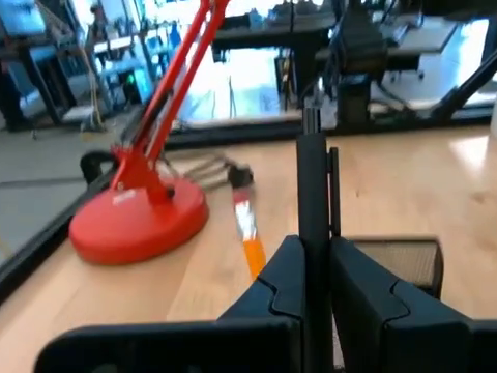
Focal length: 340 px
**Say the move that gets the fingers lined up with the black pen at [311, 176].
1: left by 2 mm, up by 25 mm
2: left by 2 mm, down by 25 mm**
1

